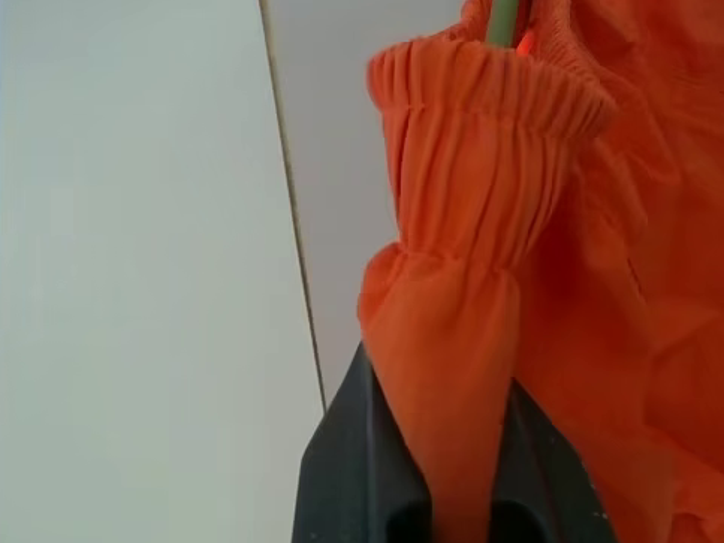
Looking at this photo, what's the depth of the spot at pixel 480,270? roughly 6.7cm
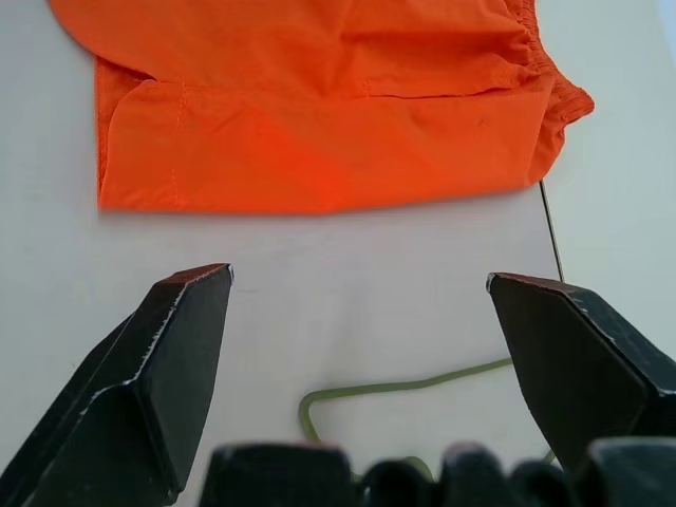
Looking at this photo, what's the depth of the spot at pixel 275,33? roughly 21.5cm
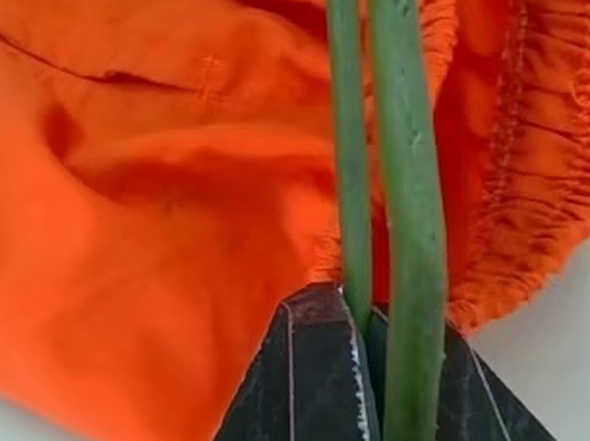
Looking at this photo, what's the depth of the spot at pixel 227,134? roughly 15.2cm
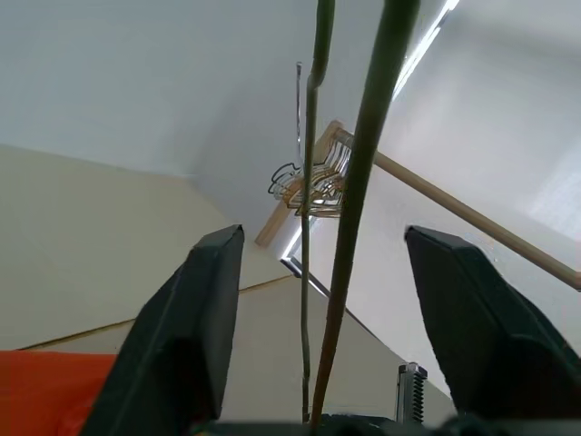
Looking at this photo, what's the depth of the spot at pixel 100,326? roughly 35.6cm
